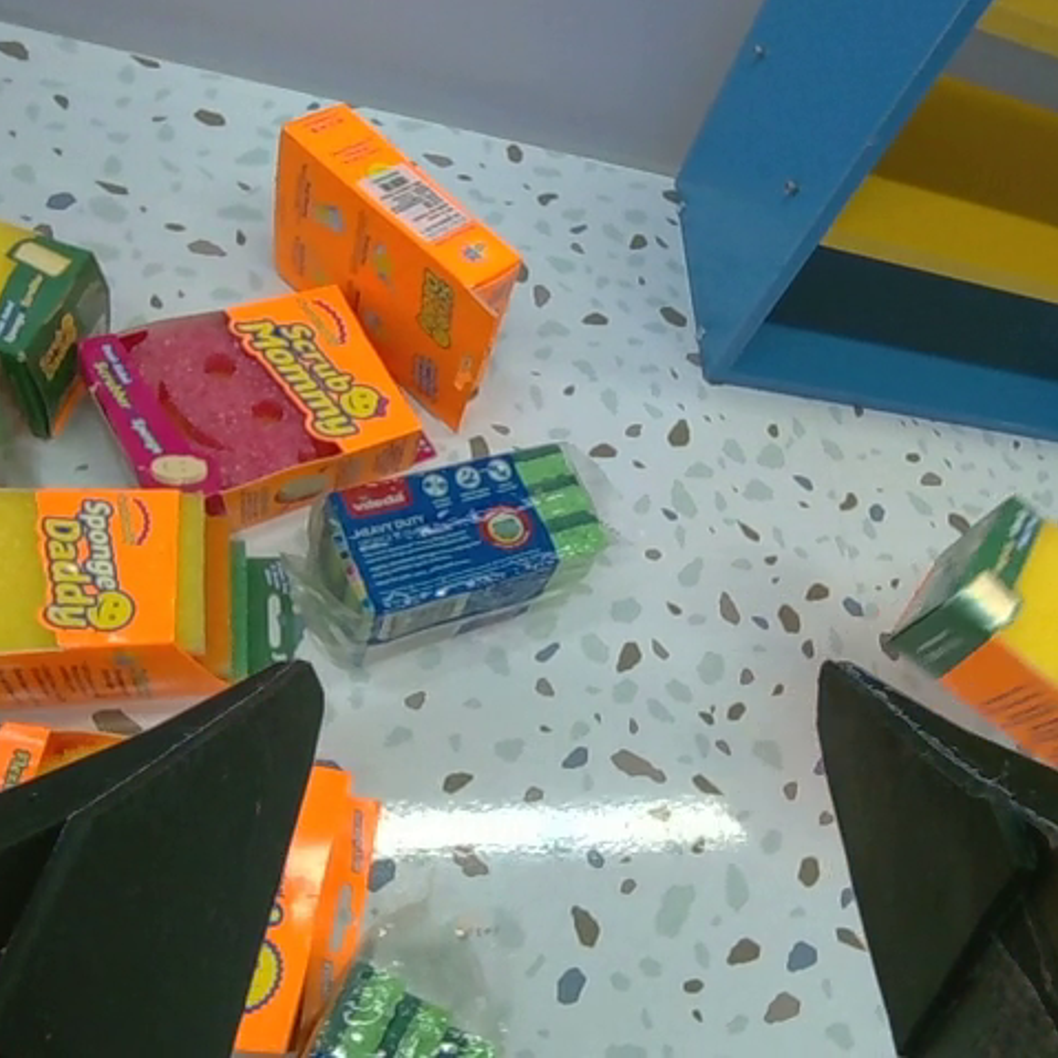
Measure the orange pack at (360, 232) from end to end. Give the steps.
True size: about 15.1 cm
Opposite edges: (279, 161), (491, 347)
Size in pixels = sqrt((491 - 279)^2 + (347 - 161)^2) = 282 px
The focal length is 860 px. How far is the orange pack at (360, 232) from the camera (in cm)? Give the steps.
Distance from the camera = focal length * true size / size in pixels = 860 * 15.1 / 282 = 46.0 cm
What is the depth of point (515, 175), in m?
0.625
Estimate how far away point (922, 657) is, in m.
0.404
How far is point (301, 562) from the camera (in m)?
0.434
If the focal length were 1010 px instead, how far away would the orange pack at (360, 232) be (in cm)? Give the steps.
Distance from the camera = focal length * true size / size in pixels = 1010 * 15.1 / 282 = 54.1 cm
